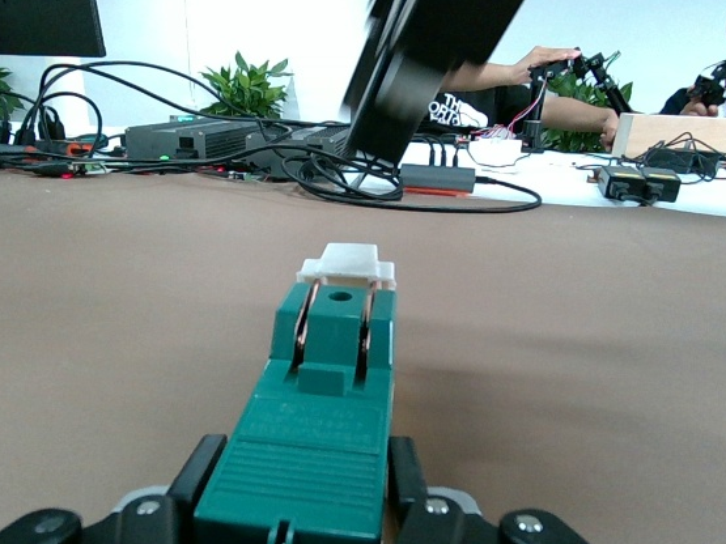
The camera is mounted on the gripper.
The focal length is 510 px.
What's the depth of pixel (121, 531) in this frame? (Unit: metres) 0.104 m
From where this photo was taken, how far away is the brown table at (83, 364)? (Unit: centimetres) 22.4 cm
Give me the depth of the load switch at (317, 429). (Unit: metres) 0.141 m
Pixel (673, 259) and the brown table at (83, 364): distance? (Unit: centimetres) 42.8 cm
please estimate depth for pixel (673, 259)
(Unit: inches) 16.4 in
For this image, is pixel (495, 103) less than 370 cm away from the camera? Yes
